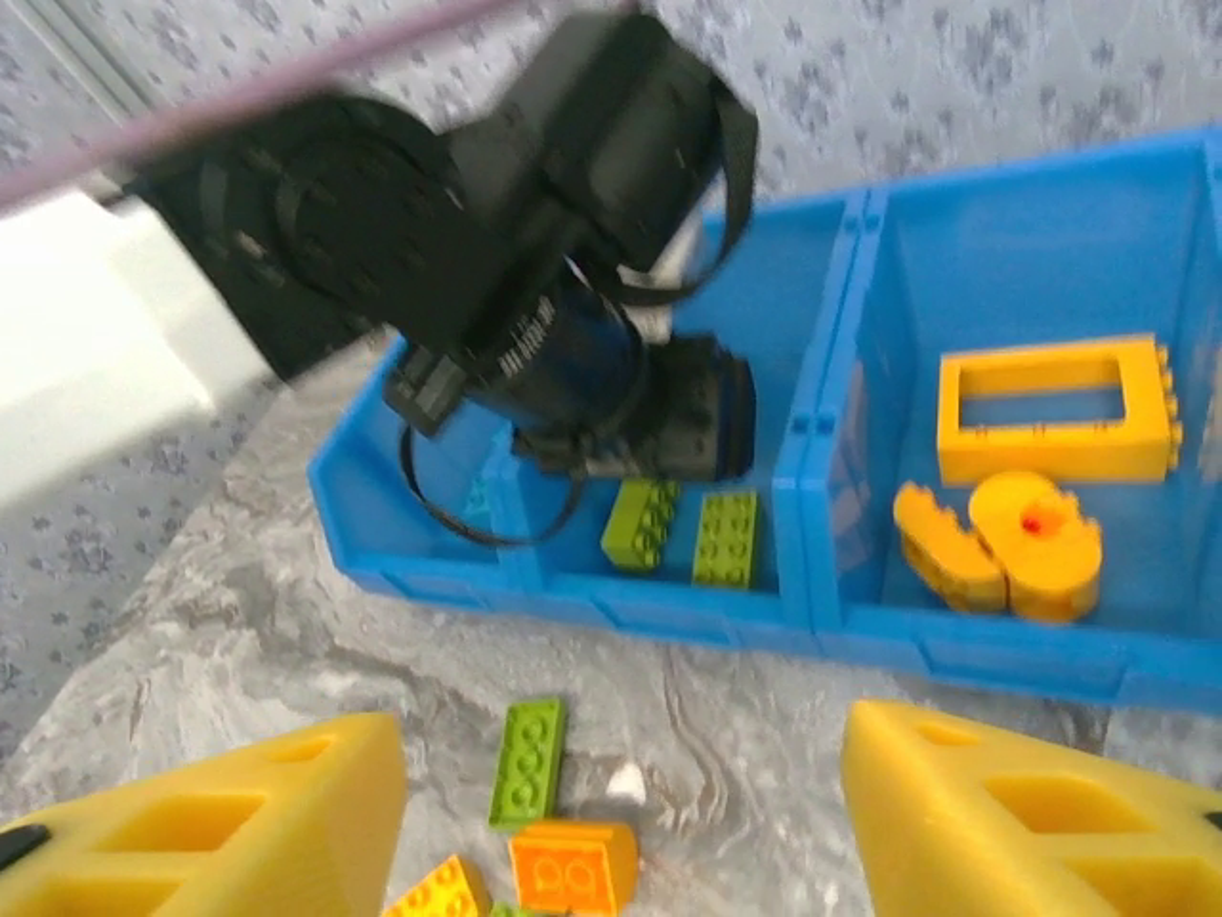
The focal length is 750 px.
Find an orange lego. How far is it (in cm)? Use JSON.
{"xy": [575, 868], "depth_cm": 31.9}
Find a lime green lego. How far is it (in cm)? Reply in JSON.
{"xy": [531, 744], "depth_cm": 38.5}
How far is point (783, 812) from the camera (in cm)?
32.5
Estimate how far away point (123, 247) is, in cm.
15.8
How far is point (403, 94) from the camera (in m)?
0.62
